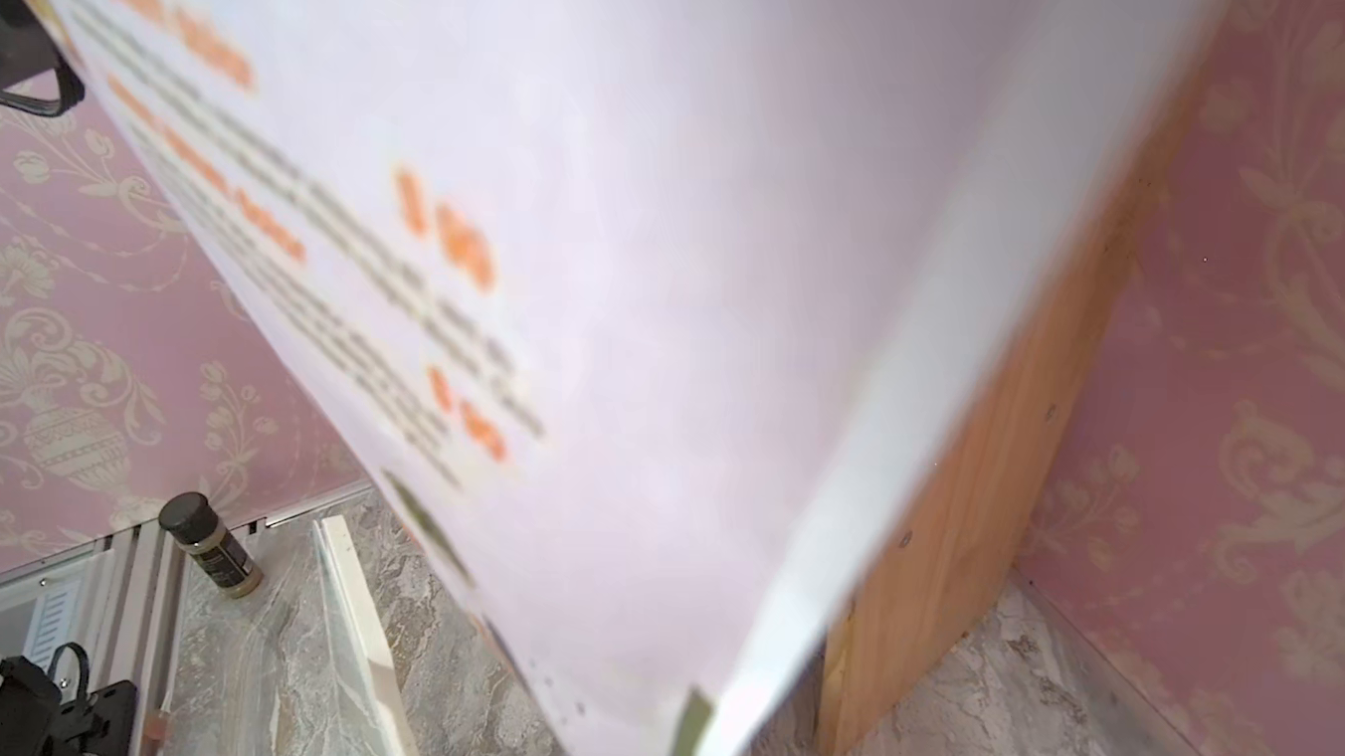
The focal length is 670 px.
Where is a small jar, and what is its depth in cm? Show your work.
Pixel: (191, 520)
Edge pixels: (171, 499), (256, 587)
Size in pixels = sqrt((256 - 171)^2 + (587 - 499)^2) = 122 px
True size ≈ 11.0 cm
Distance = focal length * true size / size in pixels = 670 * 11.0 / 122 = 60.4 cm
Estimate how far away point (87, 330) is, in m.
0.63
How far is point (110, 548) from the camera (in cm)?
73.7
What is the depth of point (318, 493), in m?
0.82
